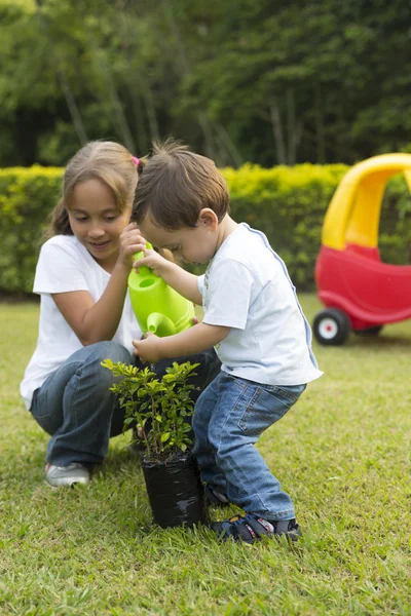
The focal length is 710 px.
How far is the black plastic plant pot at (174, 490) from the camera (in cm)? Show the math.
Opposite edges: (175, 454), (190, 527)
Actual size ≈ 21.6 cm
Size in pixels = √((190 - 175)² + (527 - 454)²) = 75 px
Distance from the camera = focal length × actual size / size in pixels = 710 × 21.6 / 75 = 204.5 cm
